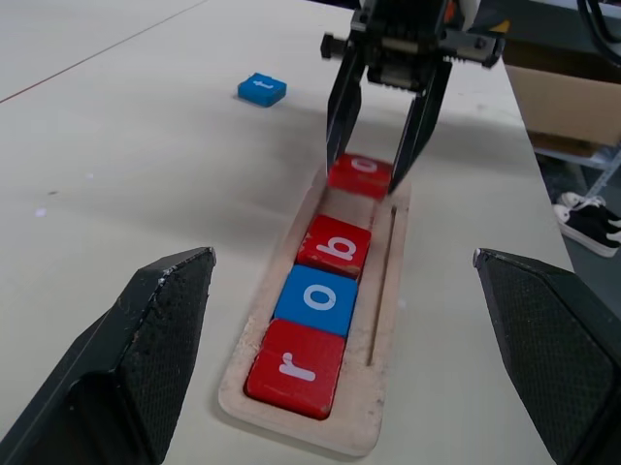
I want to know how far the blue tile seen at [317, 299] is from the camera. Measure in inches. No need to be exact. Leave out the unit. 7
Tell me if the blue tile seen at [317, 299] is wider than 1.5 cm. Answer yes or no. yes
